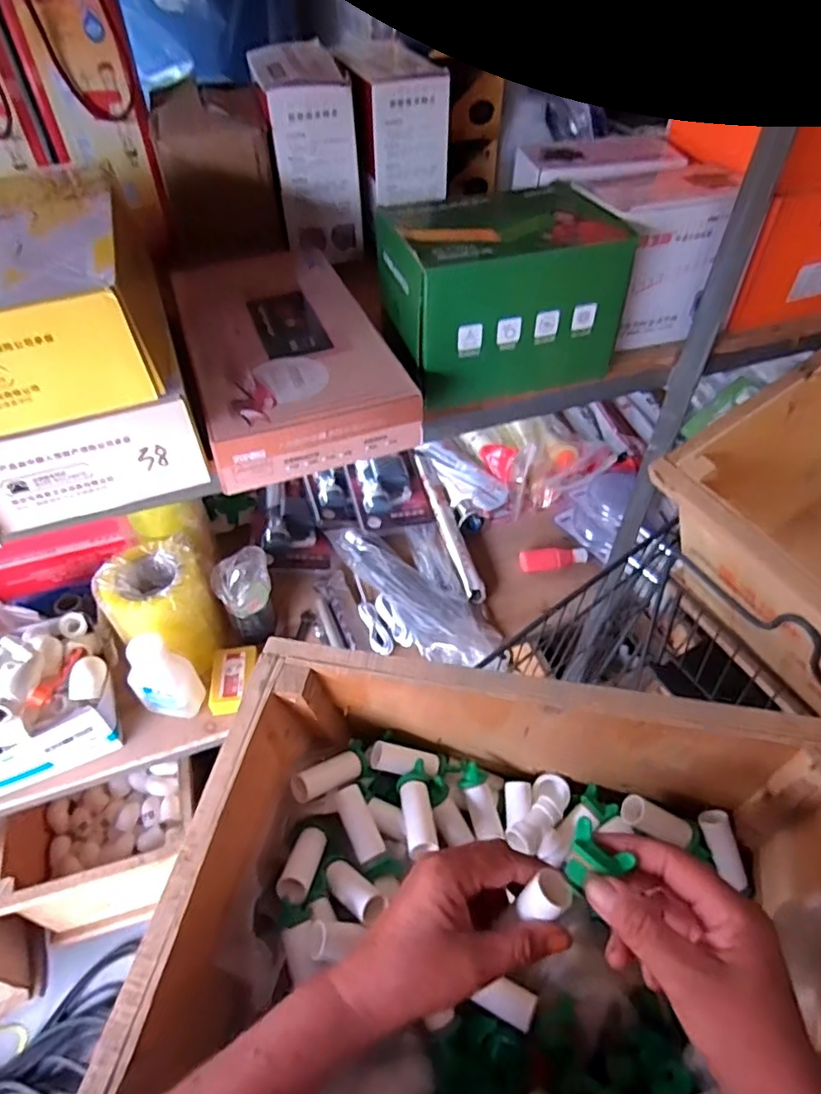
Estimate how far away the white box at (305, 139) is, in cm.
81.2
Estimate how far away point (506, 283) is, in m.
0.550
